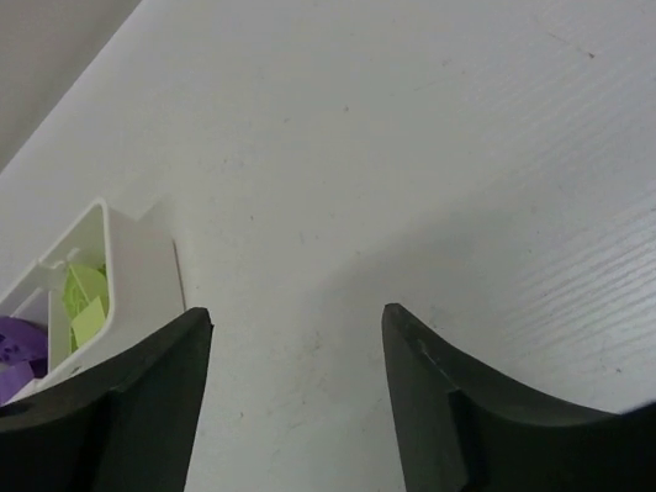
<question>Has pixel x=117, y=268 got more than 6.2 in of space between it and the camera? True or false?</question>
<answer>true</answer>
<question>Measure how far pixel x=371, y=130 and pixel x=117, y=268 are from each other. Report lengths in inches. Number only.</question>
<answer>6.5</answer>
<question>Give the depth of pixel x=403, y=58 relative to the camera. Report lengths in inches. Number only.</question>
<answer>10.4</answer>
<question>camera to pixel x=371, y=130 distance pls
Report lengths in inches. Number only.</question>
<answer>10.4</answer>
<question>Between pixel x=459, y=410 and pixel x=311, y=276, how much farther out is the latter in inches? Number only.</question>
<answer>7.4</answer>
